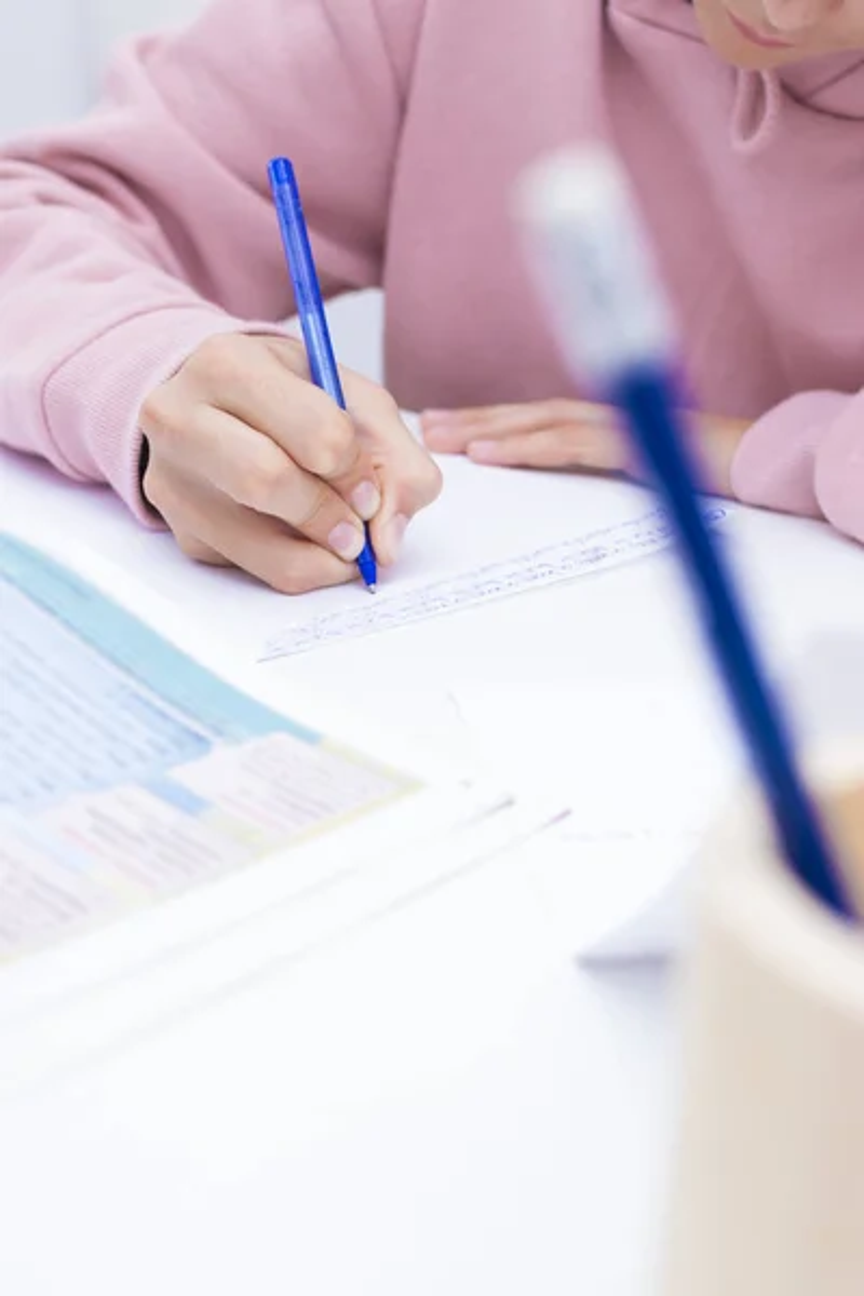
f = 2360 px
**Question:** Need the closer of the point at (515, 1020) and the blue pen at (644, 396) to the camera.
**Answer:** That would be the blue pen at (644, 396).

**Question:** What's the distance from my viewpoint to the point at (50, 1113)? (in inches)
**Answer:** Around 17.9 inches.

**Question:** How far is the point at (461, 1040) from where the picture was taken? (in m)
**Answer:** Looks like 0.471 meters.

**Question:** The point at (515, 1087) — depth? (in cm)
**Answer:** It's roughly 45.9 centimeters from the lens.

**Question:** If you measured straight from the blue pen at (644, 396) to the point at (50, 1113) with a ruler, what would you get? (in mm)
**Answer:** The distance is about 201 millimeters.

